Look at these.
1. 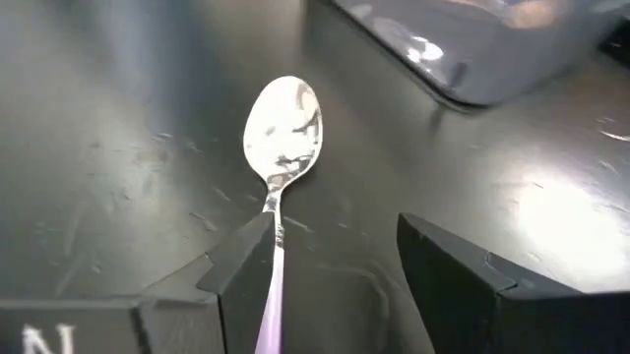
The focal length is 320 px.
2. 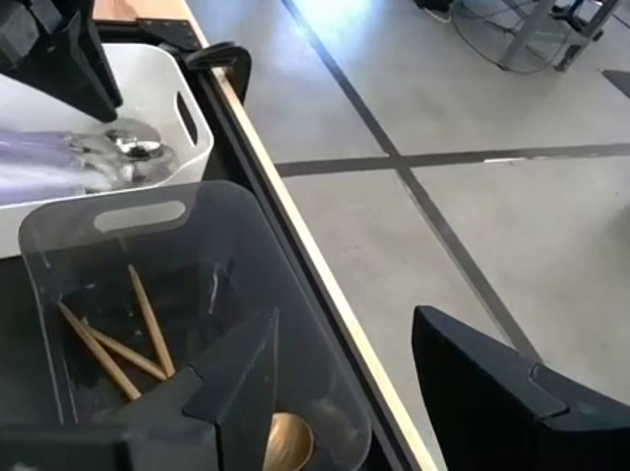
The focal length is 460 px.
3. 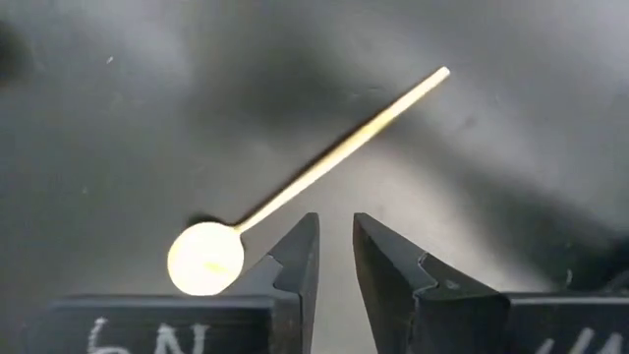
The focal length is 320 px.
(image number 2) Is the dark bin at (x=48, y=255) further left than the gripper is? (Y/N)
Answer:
Y.
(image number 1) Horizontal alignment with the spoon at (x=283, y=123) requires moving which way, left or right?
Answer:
Left.
